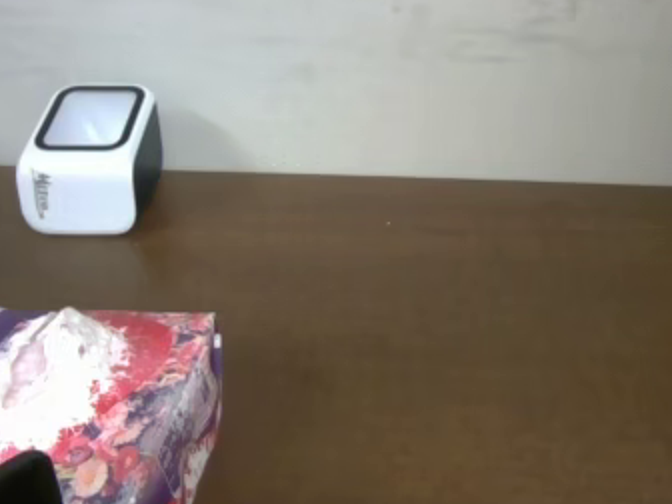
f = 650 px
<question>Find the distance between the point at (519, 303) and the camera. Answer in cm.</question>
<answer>43.9 cm.</answer>
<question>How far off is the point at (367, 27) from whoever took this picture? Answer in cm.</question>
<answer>56.6 cm.</answer>
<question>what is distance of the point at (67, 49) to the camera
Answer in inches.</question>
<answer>23.8 in.</answer>
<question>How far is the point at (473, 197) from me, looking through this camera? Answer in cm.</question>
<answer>59.1 cm.</answer>
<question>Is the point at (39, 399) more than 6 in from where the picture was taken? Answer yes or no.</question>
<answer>Yes.</answer>
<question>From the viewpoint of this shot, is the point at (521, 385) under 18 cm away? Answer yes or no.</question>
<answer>No.</answer>
